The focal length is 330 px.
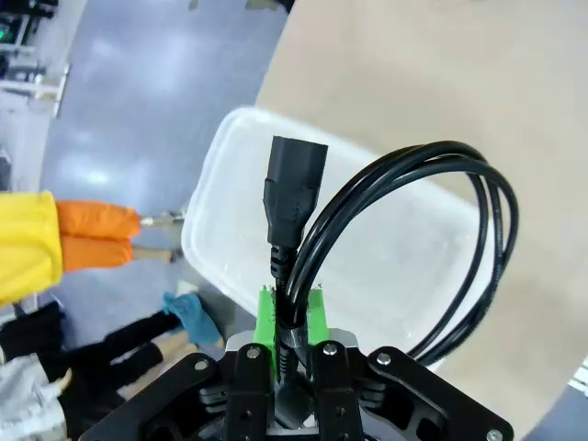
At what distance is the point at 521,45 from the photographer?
30.8 cm

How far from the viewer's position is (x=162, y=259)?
174.3cm

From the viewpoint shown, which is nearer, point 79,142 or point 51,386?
point 51,386

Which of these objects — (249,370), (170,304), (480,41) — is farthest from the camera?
(170,304)

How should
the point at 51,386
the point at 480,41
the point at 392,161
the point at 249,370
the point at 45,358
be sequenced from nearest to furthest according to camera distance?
the point at 249,370 < the point at 392,161 < the point at 480,41 < the point at 51,386 < the point at 45,358

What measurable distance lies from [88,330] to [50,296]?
2.197 ft

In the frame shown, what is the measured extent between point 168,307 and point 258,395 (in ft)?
5.31

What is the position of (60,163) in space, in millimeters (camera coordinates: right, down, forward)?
(-1873, -516, 2192)

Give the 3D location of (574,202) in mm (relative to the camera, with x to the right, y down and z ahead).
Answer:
(348, -30, 305)

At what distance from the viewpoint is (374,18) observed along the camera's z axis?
38.3 centimetres

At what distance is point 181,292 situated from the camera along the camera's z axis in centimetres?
171.0

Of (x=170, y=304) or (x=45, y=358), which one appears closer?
(x=45, y=358)

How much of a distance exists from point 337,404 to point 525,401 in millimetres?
458

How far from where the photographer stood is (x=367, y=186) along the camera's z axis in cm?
12.7

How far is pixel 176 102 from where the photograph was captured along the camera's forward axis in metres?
1.62

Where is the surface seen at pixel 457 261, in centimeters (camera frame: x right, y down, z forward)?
(20.2, 4.2, 37.4)

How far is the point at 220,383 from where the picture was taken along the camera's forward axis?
0.314 feet

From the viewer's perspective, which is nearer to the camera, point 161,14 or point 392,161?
point 392,161

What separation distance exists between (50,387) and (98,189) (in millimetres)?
1496

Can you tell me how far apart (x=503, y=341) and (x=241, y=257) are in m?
0.37

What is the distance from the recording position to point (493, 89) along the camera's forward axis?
1.098ft

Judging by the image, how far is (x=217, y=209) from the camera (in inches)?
16.53
